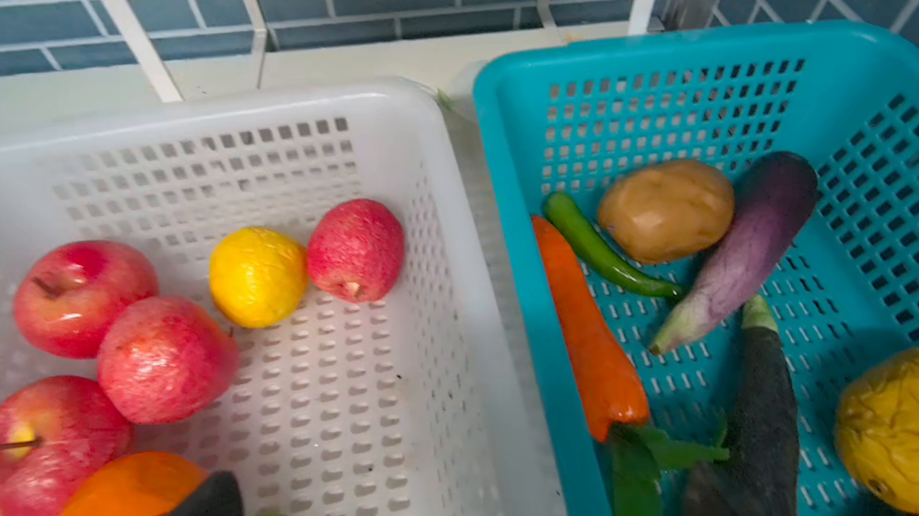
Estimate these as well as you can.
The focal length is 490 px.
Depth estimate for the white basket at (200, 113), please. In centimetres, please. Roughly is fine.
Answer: Approximately 26 cm.
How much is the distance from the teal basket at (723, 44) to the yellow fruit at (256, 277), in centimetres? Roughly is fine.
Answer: Around 30 cm, point to point.
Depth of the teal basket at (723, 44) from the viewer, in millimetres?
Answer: Roughly 297 mm.
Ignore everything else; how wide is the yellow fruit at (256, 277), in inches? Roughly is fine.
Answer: I'd put it at 2 in.
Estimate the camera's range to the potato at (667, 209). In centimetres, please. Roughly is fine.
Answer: 29 cm.
